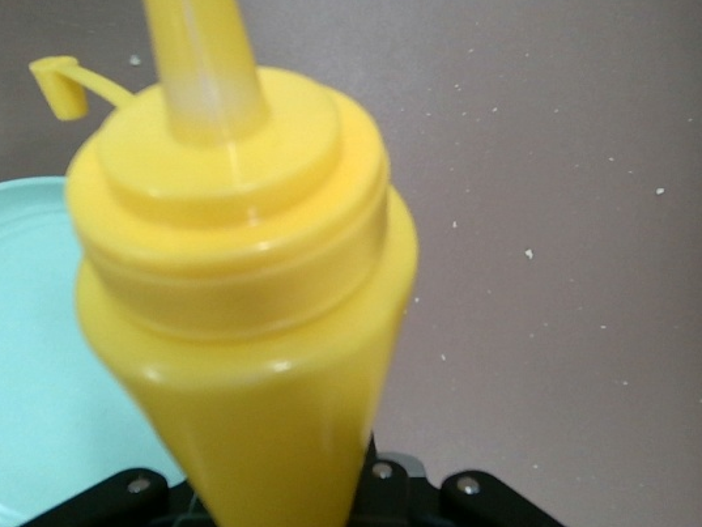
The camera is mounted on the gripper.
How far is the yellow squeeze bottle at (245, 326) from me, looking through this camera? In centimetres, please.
7.1 centimetres
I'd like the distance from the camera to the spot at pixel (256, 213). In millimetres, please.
68 millimetres
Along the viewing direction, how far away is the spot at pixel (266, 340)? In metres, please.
0.074 metres
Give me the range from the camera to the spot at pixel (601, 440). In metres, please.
0.296 metres
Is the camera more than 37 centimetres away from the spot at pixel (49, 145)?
no
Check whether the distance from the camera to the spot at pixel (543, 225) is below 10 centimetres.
no
